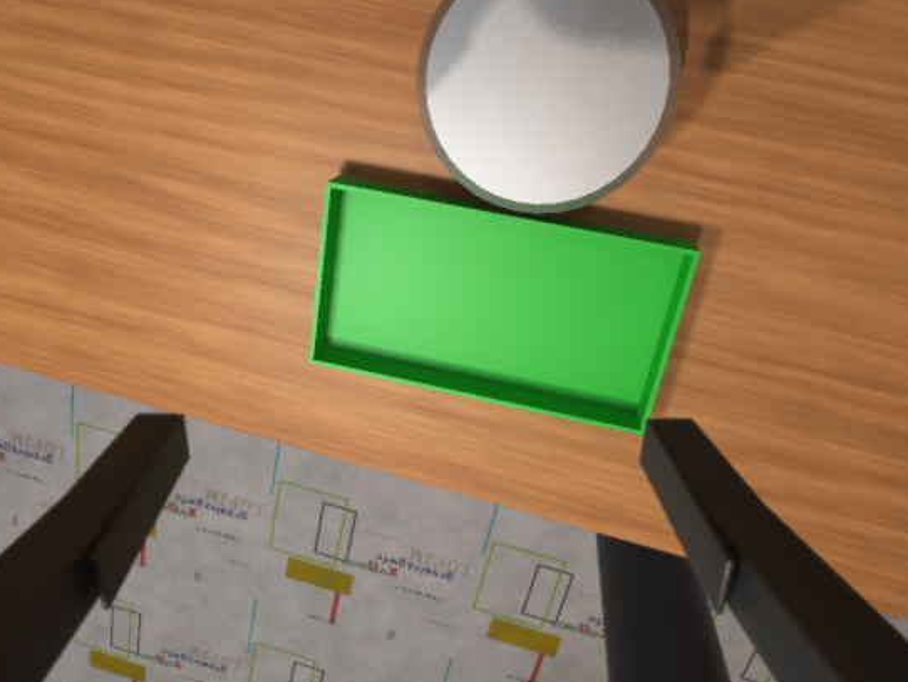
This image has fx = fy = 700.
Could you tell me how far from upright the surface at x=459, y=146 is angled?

Approximately 90 degrees

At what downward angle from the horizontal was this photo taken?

Approximately 67 degrees

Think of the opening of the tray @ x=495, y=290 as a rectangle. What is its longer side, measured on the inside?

Approximately 14 centimetres

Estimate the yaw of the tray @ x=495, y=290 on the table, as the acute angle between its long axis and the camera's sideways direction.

Approximately 10 degrees

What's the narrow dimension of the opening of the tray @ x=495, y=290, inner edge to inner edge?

Approximately 7 centimetres

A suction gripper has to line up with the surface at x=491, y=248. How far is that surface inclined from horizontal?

Approximately 0 degrees

